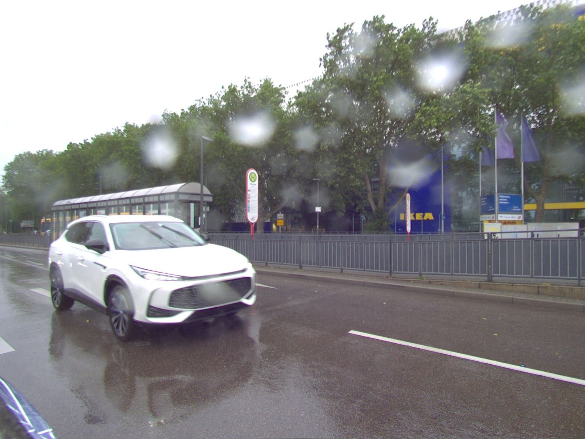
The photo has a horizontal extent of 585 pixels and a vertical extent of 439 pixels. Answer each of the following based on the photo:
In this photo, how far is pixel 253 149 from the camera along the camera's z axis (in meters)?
42.3

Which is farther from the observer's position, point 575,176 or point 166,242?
point 575,176

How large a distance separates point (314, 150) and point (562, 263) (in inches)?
1156

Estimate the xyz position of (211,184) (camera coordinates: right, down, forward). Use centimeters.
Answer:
(-1201, -509, 5514)

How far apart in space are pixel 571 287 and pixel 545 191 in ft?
104

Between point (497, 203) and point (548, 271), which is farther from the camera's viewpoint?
point (497, 203)

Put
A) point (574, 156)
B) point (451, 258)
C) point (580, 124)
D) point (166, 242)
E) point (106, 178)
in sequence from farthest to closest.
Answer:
1. point (106, 178)
2. point (574, 156)
3. point (580, 124)
4. point (451, 258)
5. point (166, 242)

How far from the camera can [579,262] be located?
6136mm

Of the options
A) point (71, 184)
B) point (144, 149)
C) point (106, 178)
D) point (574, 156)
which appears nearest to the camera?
point (574, 156)

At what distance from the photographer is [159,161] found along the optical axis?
152ft

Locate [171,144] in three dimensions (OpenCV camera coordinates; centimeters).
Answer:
(-1308, -788, 4000)

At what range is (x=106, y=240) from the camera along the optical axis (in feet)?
22.1

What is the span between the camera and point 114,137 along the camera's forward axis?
6466cm

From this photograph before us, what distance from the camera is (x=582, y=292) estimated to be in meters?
5.99

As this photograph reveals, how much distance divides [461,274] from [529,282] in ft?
4.12

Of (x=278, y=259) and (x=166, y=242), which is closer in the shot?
(x=166, y=242)

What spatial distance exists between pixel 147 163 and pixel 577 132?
2002 inches

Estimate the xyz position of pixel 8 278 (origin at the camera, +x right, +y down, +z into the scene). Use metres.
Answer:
(-8.47, 1.72, 11.19)

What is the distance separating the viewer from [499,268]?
6.95 meters

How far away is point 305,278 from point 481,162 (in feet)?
93.8

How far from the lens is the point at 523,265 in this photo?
666cm

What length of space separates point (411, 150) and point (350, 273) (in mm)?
27529

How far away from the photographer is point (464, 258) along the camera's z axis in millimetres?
7390
